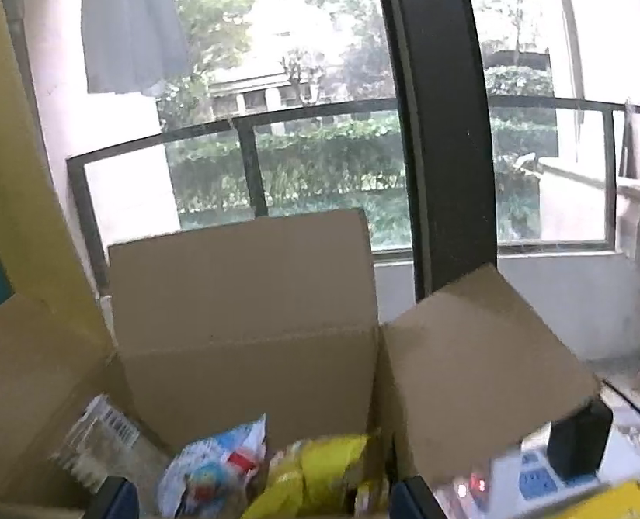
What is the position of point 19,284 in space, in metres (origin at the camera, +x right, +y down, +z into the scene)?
(-0.295, 0.013, 0.408)

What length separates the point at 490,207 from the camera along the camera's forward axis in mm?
409

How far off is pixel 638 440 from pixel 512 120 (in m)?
1.745

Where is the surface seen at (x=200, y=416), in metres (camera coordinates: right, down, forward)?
(-0.122, 0.160, 0.459)

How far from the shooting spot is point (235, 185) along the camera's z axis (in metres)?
1.866

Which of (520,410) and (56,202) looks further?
(56,202)

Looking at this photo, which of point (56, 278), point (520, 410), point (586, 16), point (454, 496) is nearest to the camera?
point (520, 410)

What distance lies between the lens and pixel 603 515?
24.4 centimetres

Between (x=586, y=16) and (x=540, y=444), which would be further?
(x=586, y=16)

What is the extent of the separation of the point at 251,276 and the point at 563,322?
184.9cm

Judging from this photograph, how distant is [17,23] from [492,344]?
1.888 meters

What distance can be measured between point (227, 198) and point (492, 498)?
5.574 ft

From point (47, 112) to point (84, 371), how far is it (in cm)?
169.4

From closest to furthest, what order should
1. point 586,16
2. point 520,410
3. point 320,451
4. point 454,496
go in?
point 520,410
point 320,451
point 454,496
point 586,16

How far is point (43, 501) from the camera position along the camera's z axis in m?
0.276

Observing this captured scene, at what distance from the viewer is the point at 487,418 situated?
243 millimetres

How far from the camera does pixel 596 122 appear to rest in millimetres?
1788

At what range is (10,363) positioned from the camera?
13.34 inches

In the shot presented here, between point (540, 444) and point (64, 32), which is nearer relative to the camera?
point (540, 444)

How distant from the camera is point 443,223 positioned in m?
0.416

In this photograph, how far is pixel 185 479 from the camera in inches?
12.05

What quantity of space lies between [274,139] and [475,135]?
1.481 m

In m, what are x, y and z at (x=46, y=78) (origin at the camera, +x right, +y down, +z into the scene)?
(-1.034, -0.778, 1.590)
